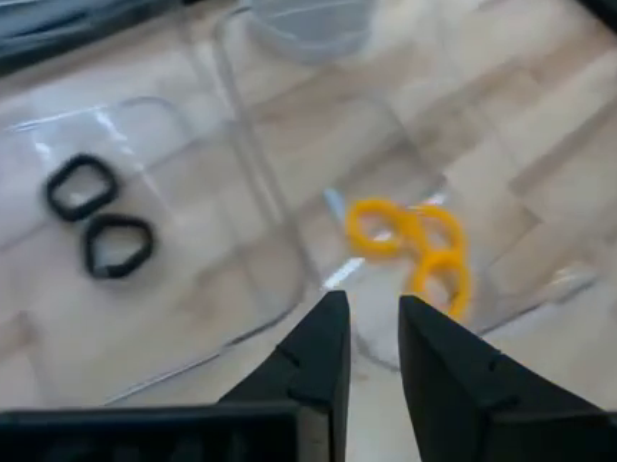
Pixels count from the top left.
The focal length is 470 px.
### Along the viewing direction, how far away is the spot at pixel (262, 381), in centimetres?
7 cm, roughly.

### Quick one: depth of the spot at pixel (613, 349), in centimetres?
35 cm or so.

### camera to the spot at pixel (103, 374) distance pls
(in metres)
The depth is 0.30 m.

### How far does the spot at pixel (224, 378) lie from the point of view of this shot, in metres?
Around 0.31 m.

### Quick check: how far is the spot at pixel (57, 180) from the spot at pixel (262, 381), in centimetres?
That's roughly 33 cm.

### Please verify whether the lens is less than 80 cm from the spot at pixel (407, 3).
yes

